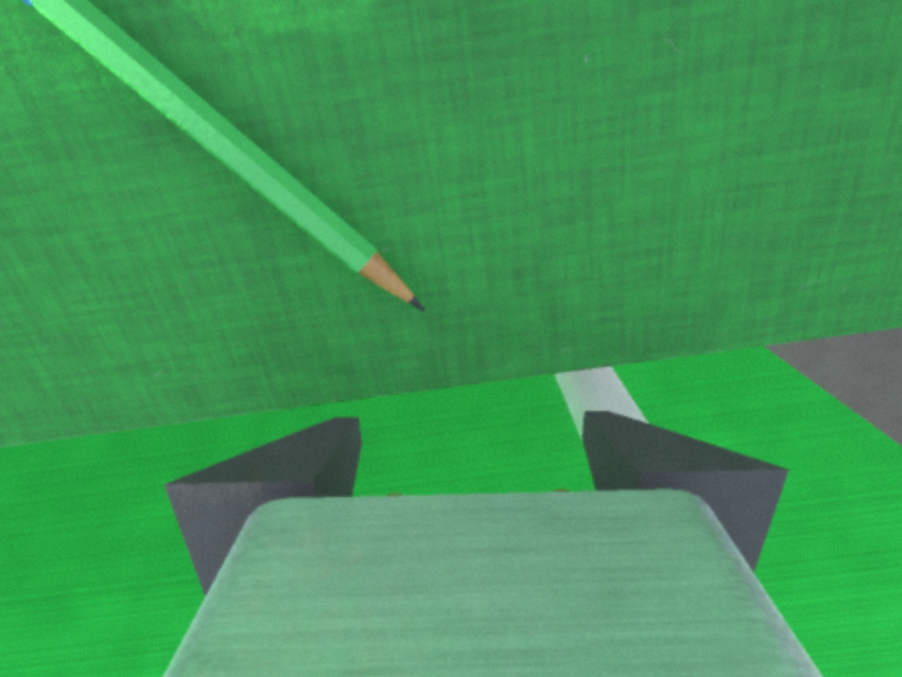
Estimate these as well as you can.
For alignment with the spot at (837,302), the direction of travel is right.
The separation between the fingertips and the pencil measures 115 millimetres.
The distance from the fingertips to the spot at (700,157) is 99 millimetres.
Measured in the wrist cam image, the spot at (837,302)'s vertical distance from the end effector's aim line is 39 millimetres up.
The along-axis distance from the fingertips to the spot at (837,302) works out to 7 millimetres.
